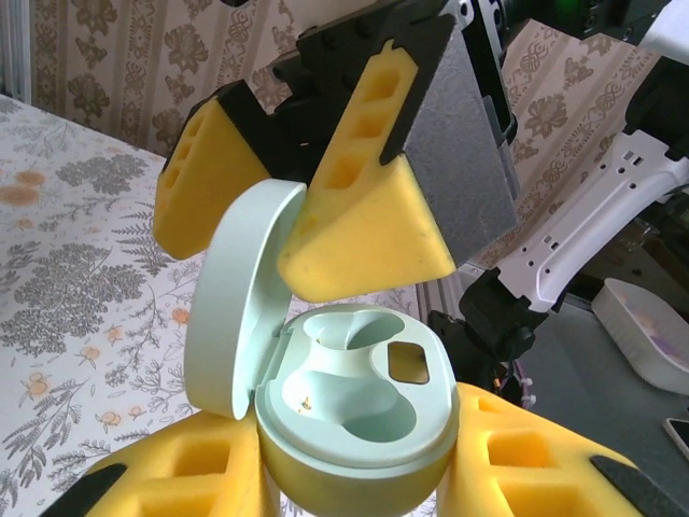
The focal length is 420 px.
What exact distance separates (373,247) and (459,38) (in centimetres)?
5.0

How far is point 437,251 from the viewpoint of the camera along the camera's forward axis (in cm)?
9.7

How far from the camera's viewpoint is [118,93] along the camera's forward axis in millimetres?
690

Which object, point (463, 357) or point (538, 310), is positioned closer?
point (538, 310)

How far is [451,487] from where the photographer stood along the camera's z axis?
0.065 metres

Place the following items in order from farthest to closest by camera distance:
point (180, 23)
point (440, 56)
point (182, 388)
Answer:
point (180, 23), point (182, 388), point (440, 56)

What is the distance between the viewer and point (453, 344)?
0.529 metres

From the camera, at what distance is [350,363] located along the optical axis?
78mm

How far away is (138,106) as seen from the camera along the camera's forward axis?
0.700m

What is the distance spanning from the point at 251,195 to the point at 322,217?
0.067 feet

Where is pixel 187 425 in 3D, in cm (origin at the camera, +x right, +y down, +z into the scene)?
(-2.8, 2.9, 7.2)

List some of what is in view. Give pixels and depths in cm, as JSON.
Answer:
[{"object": "case", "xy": [355, 420], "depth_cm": 7.3}]

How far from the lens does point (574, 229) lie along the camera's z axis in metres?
0.424

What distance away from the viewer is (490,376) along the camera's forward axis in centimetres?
53.0

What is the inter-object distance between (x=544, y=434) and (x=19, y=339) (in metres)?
0.431

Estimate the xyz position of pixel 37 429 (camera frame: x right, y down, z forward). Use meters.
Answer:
(-0.234, 0.128, 0.312)

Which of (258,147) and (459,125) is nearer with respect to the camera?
(459,125)

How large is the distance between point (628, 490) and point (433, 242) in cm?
5.6
